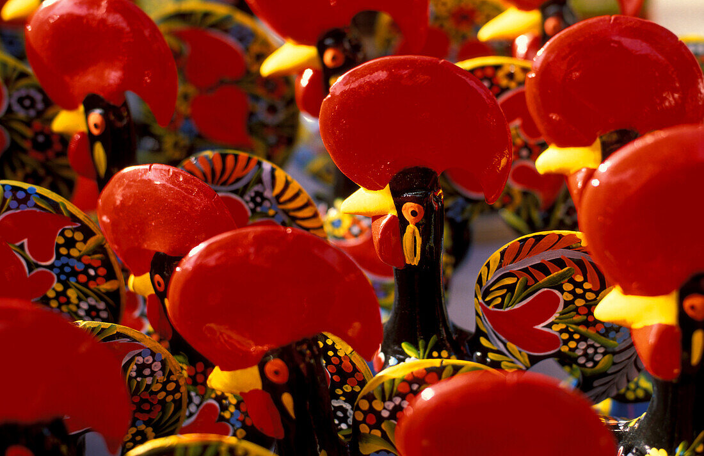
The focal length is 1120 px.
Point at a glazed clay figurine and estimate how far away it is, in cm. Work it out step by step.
Pixel: (407, 173)
Edges: (407, 357), (409, 56)
Size in the image = sqrt((409 - 407)^2 + (357 - 56)^2) = 301 px
Actual size: about 11.2 cm
Depth = focal length * actual size / size in the image = 1120 * 11.2 / 301 = 41.7 cm
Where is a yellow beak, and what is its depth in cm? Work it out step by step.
Pixel: (638, 309)
Edges: (595, 309), (678, 310)
Size in the image = sqrt((678 - 595)^2 + (310 - 309)^2) = 83 px
Actual size: about 2.7 cm
Depth = focal length * actual size / size in the image = 1120 * 2.7 / 83 = 36.4 cm
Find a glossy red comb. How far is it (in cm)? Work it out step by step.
Pixel: (270, 296)
Edges: (169, 294), (376, 298)
Size in the image = sqrt((376 - 169)^2 + (298 - 294)^2) = 207 px
Actual size: about 6.7 cm
Depth = focal length * actual size / size in the image = 1120 * 6.7 / 207 = 36.3 cm
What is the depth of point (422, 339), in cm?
46.2
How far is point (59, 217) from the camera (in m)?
0.458
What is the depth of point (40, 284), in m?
0.462
